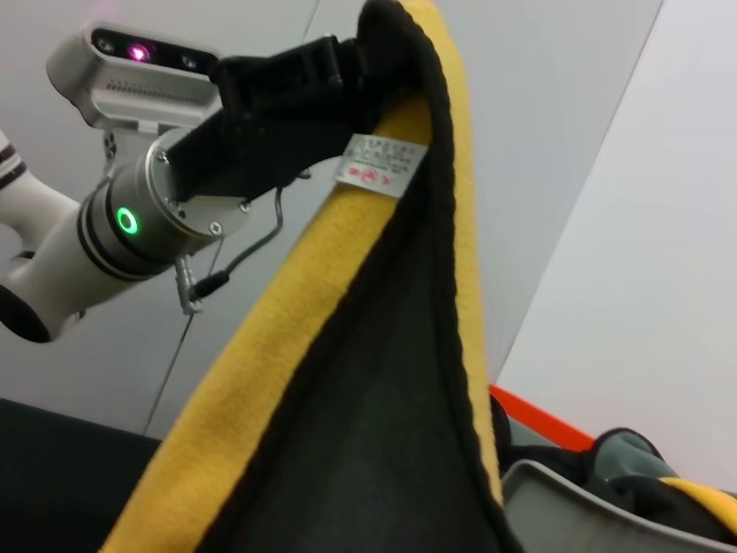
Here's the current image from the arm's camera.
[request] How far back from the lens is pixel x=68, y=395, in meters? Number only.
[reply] 0.720
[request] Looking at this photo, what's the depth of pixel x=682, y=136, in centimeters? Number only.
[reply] 78.0
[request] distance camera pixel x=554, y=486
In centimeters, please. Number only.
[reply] 40.9
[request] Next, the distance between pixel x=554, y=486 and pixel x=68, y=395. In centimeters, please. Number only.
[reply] 52.1
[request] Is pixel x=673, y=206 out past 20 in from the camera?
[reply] yes
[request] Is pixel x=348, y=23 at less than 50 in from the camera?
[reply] yes
